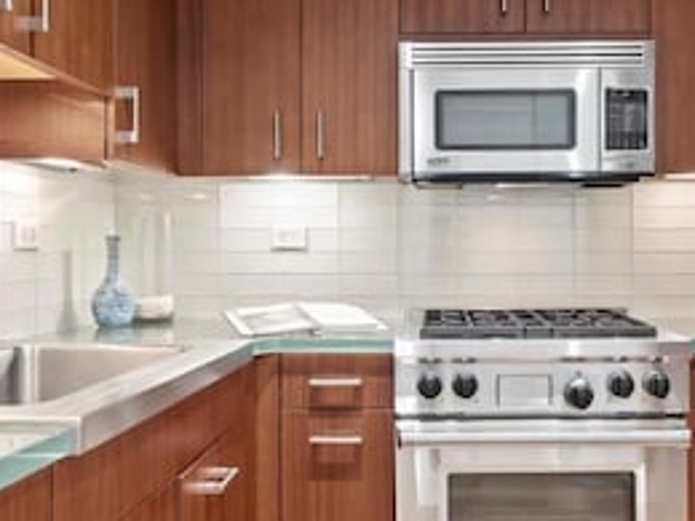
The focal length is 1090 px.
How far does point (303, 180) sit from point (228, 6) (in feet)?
1.86

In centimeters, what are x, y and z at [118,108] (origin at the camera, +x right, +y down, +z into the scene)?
(-54, -37, 267)

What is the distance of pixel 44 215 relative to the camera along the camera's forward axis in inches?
114

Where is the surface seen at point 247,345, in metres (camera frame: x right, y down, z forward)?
(-0.24, 0.20, 2.63)

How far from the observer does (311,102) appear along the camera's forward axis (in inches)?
125

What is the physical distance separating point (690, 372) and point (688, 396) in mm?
62

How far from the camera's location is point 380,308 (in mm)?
3394

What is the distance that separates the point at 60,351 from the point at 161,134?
30.5 inches

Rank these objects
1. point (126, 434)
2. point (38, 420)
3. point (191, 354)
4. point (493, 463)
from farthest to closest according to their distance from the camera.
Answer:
1. point (493, 463)
2. point (191, 354)
3. point (126, 434)
4. point (38, 420)

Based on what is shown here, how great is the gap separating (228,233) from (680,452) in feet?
5.07

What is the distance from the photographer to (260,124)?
318cm

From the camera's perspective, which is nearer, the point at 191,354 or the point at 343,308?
the point at 191,354

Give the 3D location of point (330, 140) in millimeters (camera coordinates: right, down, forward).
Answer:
(-47, -348, 3161)

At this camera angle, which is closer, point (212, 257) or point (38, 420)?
point (38, 420)

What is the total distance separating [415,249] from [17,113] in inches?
52.3

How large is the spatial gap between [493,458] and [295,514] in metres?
0.53

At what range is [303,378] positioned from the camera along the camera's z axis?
2809 mm

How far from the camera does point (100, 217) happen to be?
10.9 feet

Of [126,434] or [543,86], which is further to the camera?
[543,86]

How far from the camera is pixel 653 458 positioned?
2689mm

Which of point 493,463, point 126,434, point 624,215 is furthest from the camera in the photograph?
point 624,215

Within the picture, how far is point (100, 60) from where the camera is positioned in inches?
97.4

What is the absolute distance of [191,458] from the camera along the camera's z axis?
215cm
